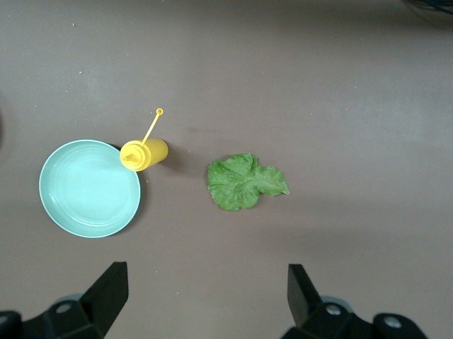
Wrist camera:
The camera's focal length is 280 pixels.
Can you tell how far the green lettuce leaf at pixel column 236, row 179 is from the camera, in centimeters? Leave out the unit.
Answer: 55.6
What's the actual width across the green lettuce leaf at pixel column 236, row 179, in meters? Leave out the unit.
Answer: 0.144
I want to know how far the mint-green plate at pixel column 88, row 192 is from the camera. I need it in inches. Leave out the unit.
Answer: 21.9
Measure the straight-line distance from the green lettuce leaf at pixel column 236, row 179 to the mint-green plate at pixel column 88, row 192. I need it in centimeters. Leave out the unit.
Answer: 30.3
